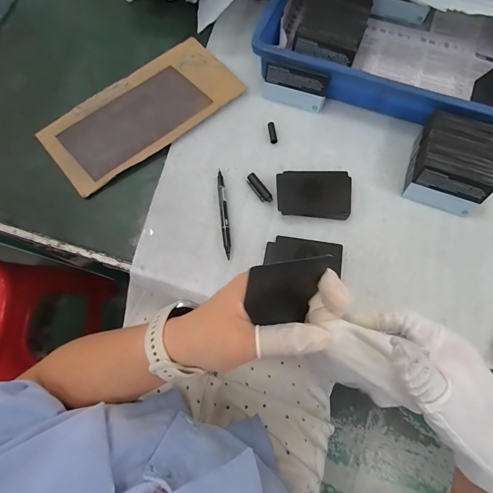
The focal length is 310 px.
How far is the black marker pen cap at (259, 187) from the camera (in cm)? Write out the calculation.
Edges: (248, 174), (270, 202)
Physical size across the view ≈ 4.7 cm
Size in the image = √((270 - 248)² + (202 - 174)²) = 36 px
Distance from the camera = focal length × physical size / size in the image = 310 × 4.7 / 36 = 40.5 cm
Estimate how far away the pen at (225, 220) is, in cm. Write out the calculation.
Edges: (219, 169), (229, 260)
Physical size across the view ≈ 11.9 cm
Size in the image = √((229 - 219)² + (260 - 169)²) = 92 px
Distance from the camera = focal length × physical size / size in the image = 310 × 11.9 / 92 = 40.1 cm
